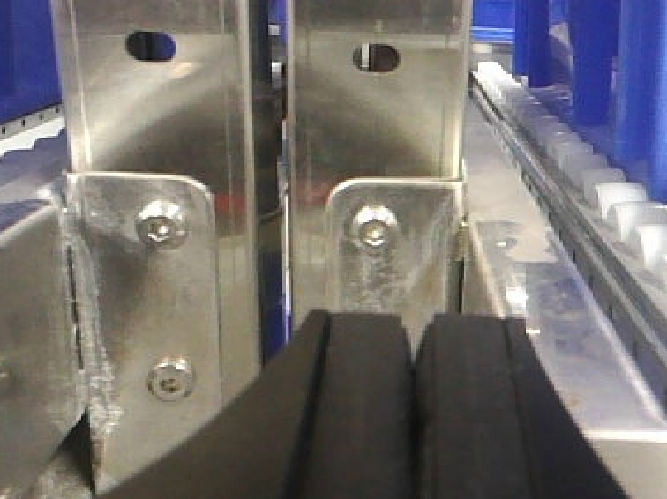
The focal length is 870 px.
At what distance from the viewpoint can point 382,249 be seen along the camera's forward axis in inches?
9.33

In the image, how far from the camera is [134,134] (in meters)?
0.227

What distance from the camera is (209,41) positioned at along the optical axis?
8.40 inches

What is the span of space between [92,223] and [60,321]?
3.0 cm

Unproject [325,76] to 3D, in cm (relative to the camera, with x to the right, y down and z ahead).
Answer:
(-0.2, -4.4, 21.7)

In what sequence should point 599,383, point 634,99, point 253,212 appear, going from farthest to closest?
point 634,99, point 253,212, point 599,383

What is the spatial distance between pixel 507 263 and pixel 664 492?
91mm

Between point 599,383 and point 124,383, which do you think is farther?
point 124,383

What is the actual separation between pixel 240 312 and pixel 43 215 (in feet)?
0.194

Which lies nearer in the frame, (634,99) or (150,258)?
(150,258)

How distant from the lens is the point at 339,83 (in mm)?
219

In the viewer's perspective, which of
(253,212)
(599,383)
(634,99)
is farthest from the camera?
(634,99)

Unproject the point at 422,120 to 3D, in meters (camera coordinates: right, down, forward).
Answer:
(0.023, -0.033, 0.222)

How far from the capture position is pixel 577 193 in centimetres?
45.6

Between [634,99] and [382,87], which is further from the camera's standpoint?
[634,99]

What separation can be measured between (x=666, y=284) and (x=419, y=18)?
0.511 feet

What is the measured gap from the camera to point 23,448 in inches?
10.18

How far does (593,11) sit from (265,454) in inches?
17.78

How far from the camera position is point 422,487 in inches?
3.06

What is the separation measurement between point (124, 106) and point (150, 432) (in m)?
0.096

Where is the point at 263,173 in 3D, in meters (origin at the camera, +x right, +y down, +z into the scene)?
(-0.019, -0.021, 0.236)

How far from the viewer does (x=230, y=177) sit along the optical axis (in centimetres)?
23.0

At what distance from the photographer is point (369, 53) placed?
217mm
